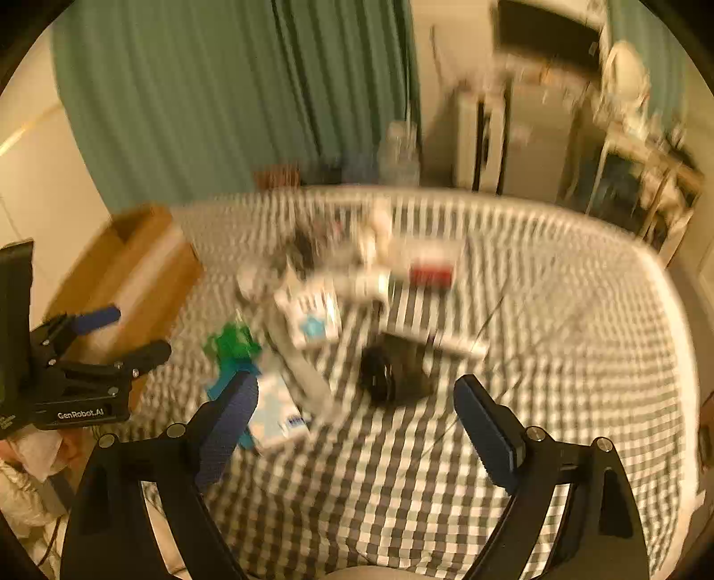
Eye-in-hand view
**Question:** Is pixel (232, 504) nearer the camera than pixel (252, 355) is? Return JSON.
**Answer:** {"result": true}

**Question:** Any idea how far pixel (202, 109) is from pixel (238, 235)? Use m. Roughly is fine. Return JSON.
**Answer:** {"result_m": 0.99}

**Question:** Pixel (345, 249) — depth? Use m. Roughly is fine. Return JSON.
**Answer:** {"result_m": 0.33}

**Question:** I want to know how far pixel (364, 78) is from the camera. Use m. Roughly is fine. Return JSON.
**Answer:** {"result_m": 1.39}

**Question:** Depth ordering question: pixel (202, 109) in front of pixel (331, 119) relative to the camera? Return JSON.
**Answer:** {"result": true}

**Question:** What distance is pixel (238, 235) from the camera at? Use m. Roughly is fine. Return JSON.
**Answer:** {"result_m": 0.44}

